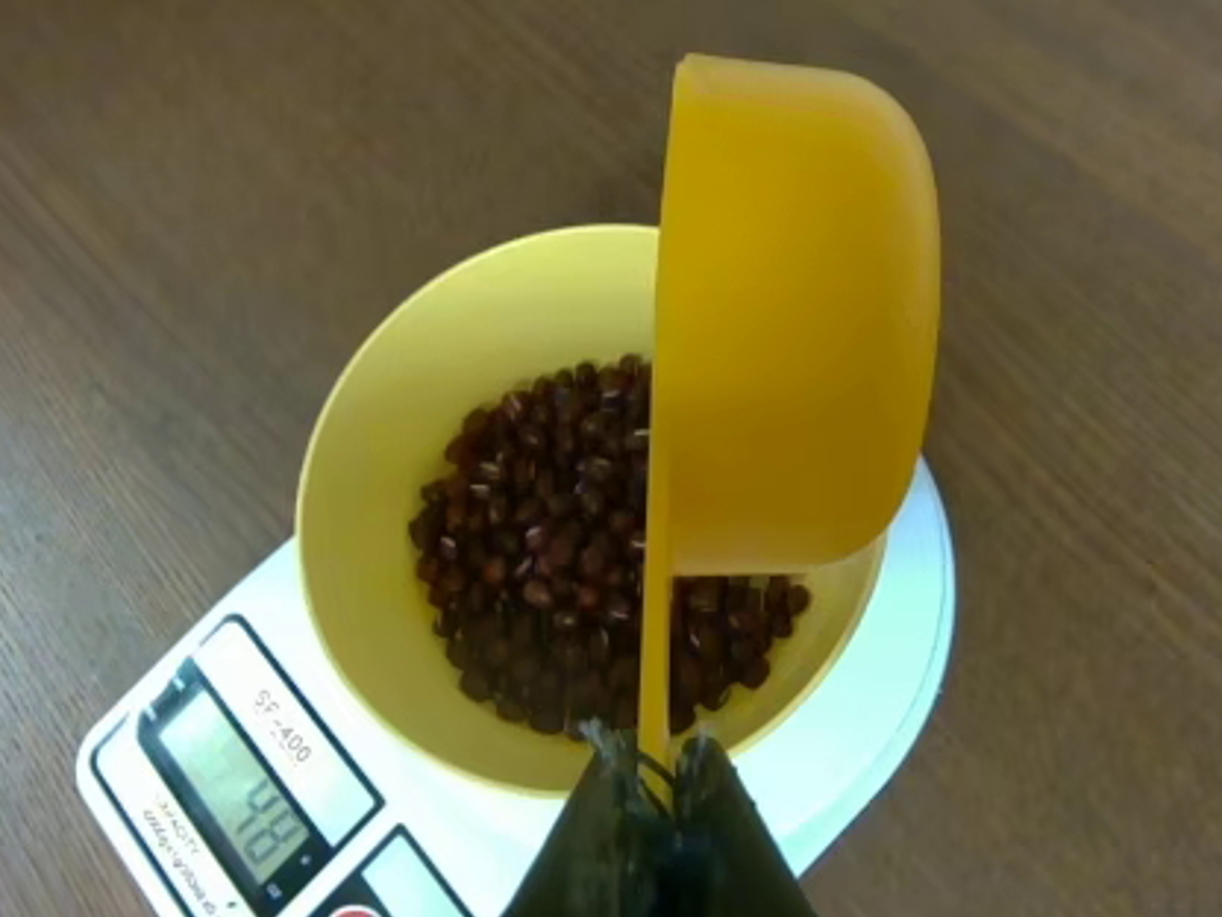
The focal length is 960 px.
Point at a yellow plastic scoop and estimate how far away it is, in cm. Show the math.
Position in the image: (794, 268)
Edges: (654, 407), (924, 418)
Size in pixels = sqrt((924 - 654)^2 + (418 - 407)^2) = 270 px
Actual size: about 2.9 cm
Depth = focal length * actual size / size in pixels = 960 * 2.9 / 270 = 10.3 cm
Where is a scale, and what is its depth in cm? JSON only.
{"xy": [312, 847], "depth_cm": 23.2}
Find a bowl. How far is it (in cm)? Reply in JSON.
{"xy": [541, 304], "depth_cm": 22.6}
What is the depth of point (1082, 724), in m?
0.244
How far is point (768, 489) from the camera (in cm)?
10.2
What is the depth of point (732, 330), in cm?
9.9
